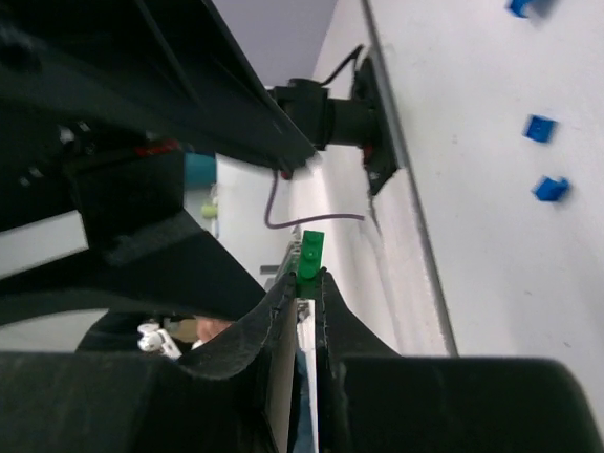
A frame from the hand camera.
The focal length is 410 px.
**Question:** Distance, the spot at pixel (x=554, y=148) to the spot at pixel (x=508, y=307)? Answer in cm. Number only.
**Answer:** 12.8

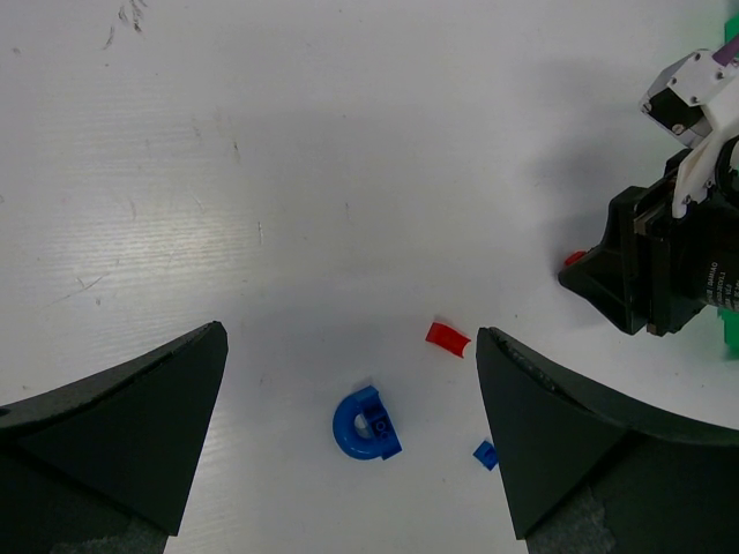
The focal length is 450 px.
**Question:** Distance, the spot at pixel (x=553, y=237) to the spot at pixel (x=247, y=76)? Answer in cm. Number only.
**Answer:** 27.0

